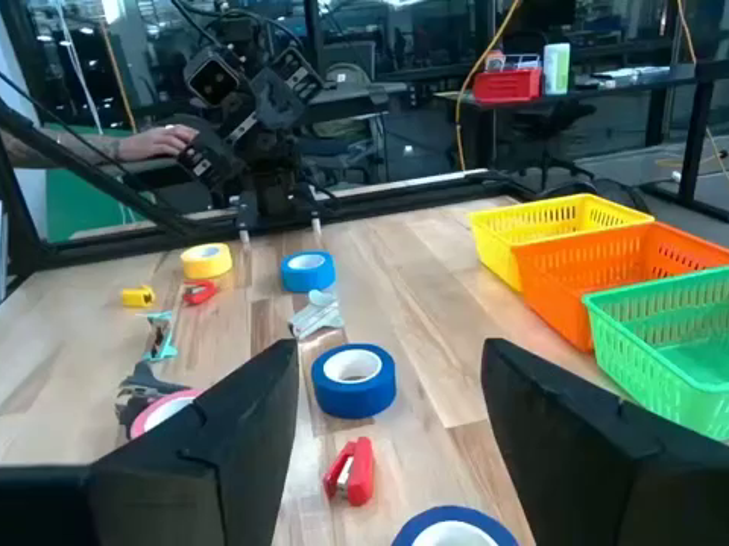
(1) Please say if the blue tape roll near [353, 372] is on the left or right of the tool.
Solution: I'm going with left.
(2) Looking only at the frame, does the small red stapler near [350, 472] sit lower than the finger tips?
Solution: Yes.
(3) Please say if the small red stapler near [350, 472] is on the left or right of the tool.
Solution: I'm going with left.
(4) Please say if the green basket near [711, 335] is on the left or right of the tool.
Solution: I'm going with right.
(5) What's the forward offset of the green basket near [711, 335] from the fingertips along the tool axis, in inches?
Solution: Approximately 9.5 in.
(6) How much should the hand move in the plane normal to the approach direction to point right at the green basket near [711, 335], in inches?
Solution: The in-plane displacement from the gripper axis to the green basket near [711, 335] amounts to 10.5 in right and 4.8 in down.
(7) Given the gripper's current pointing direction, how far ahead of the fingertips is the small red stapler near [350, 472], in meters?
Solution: 0.131 m forward.
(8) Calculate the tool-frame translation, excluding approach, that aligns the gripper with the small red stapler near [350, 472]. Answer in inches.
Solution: The gripper should go 0.5 in left and 6.0 in down.
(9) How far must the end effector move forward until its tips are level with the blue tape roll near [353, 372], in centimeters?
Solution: 22.3 cm forward.
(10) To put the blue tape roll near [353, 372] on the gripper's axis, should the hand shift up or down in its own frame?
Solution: In gripper coordinates, pointing straight at the blue tape roll near [353, 372] requires the gripper to move down.
